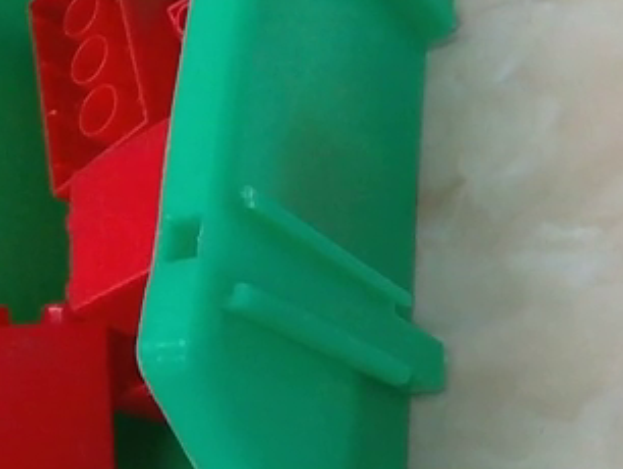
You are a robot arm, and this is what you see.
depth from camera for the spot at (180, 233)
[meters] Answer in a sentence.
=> Measured from the camera, the spot at (180, 233) is 0.113 meters away.
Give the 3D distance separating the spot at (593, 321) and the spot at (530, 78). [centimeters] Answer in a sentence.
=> The real-world distance between the spot at (593, 321) and the spot at (530, 78) is approximately 6.2 centimeters.
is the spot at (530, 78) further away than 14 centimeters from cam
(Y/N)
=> Y
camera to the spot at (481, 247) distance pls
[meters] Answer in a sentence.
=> From the viewpoint of this photo, the spot at (481, 247) is 0.174 meters away.
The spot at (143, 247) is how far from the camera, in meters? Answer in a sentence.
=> The spot at (143, 247) lies at roughly 0.149 meters from the camera.
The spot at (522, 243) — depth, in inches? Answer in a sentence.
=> Along the camera's viewing axis, the spot at (522, 243) is 6.6 inches out.
